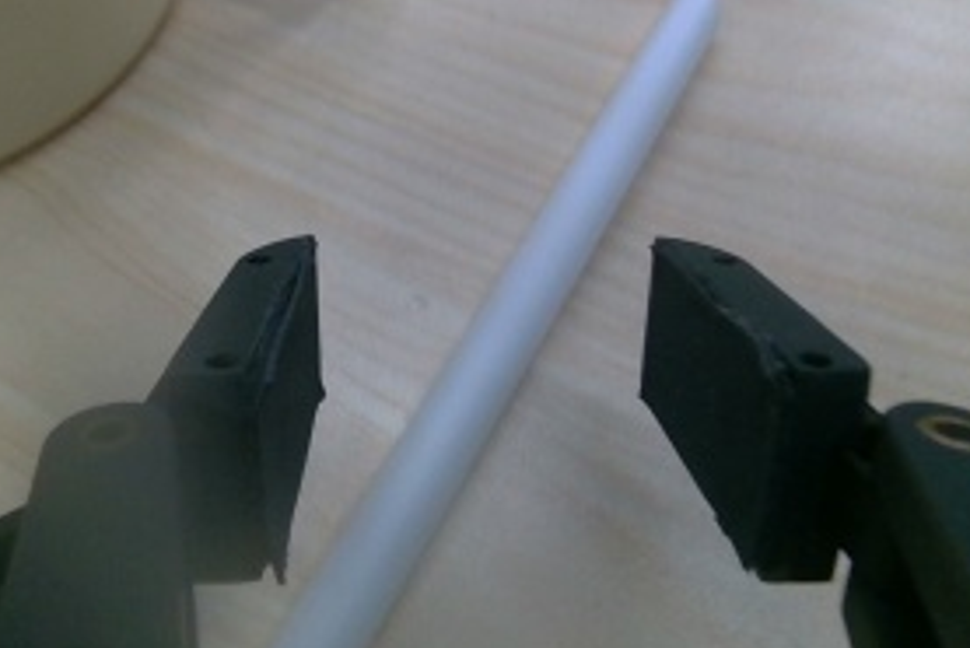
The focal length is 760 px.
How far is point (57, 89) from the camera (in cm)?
15.9
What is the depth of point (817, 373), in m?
0.069
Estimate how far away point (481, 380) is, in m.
0.131
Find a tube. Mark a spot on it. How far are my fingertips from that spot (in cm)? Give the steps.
Where the fingertips would meet: at (479, 292), depth ≈ 11.2 cm
Tube: at (555, 239), depth ≈ 14.3 cm
Ahead = object depth − fingertip depth = 14.3 − 11.2 = 3.1 cm
Right of the fingertips ≈ 1.7 cm
Down from the fingertips ≈ -0.8 cm
Straight-line distance = √(ahead² + right² + down²) = √(3.1² + 1.7² + (-0.8)²) = 3.6 cm
